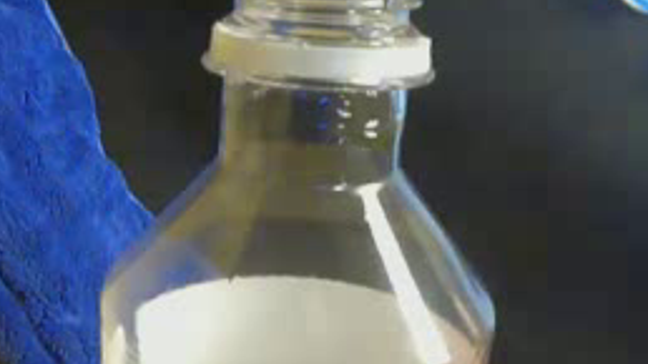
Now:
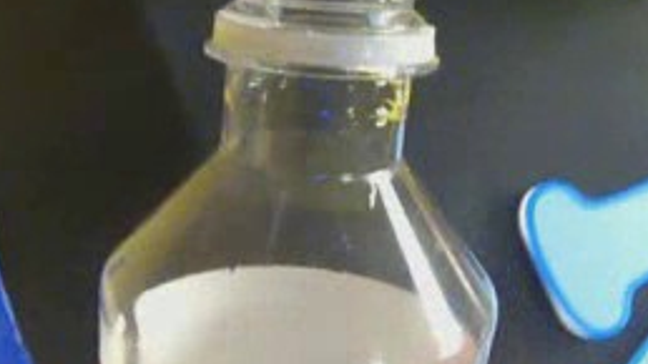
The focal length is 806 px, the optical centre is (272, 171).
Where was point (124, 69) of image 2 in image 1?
out of view
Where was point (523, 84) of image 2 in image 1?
out of view
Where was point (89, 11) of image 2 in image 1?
out of view
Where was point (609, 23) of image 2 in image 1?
out of view
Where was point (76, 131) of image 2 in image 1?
out of view
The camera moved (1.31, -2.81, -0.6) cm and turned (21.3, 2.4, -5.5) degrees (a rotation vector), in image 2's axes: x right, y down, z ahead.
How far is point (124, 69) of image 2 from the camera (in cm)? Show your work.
Same point in image 1: out of view, so can't triangulate
Depth ≈ 58.0 cm
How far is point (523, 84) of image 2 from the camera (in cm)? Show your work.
Same point in image 1: out of view, so can't triangulate
Depth ≈ 56.3 cm
